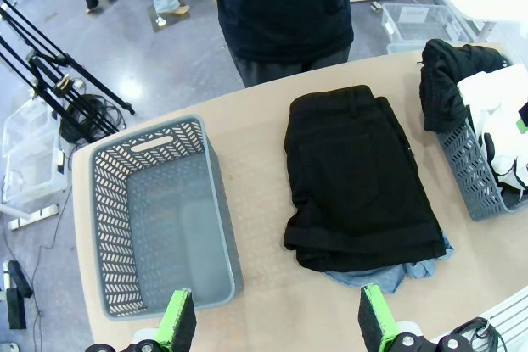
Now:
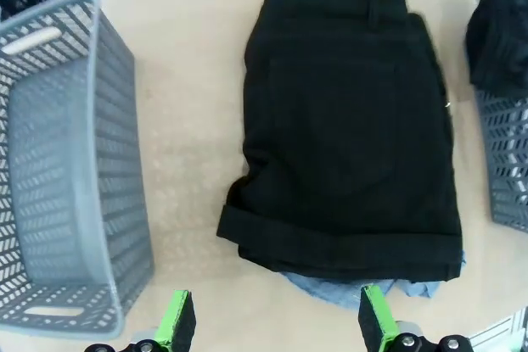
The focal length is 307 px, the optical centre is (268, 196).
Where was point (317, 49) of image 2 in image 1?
[324, 136]
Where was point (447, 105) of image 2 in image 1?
[408, 149]
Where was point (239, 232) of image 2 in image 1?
[296, 239]
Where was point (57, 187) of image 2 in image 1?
[171, 239]
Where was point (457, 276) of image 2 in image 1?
[443, 254]
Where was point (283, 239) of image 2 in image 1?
[321, 239]
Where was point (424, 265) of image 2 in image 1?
[415, 247]
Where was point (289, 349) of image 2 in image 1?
[341, 333]
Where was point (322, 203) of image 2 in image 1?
[341, 220]
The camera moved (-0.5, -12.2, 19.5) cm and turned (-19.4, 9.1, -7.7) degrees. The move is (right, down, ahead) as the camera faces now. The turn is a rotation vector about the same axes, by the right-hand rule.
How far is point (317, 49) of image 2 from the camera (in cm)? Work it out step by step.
In image 1: (324, 136)
Lens distortion: too large to triangulate
Estimated depth ≈ 27.4 cm
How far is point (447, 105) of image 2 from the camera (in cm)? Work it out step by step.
In image 1: (408, 149)
Lens distortion: too large to triangulate
Estimated depth ≈ 28.4 cm
